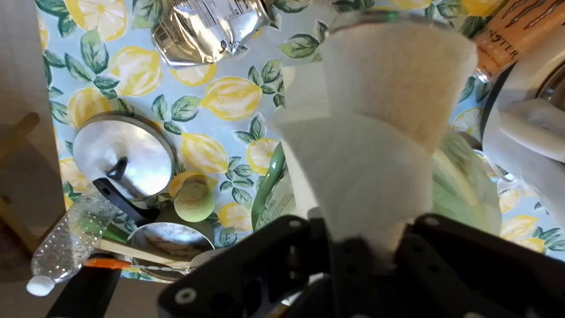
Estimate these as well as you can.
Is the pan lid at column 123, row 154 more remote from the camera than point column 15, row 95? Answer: No.
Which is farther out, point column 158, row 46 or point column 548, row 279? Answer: Point column 158, row 46.
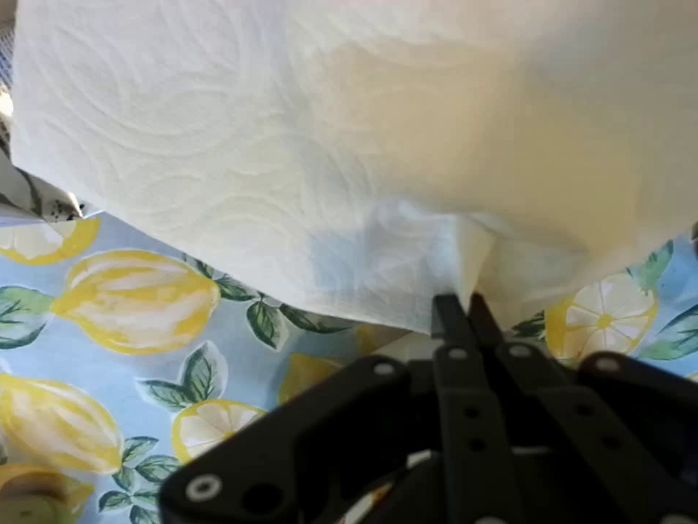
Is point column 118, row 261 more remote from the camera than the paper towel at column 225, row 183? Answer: Yes.
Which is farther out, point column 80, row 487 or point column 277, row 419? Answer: Point column 80, row 487.
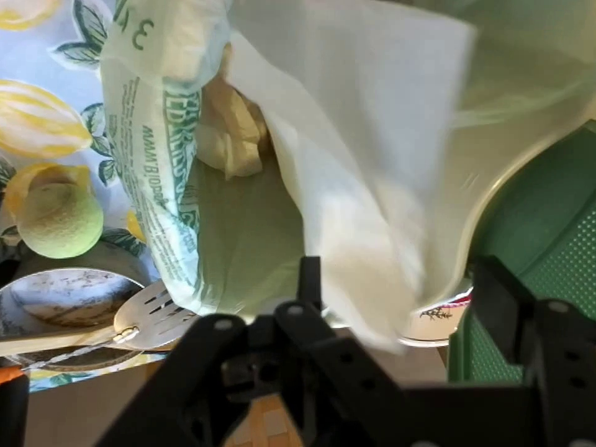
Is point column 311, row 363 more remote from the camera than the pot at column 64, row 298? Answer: No.
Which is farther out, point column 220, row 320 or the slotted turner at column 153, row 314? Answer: The slotted turner at column 153, row 314.
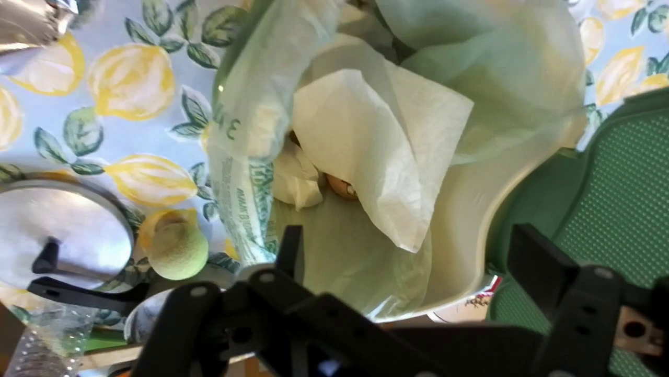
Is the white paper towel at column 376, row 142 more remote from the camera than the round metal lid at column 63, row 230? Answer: No.
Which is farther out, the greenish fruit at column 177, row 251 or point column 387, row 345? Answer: The greenish fruit at column 177, row 251.
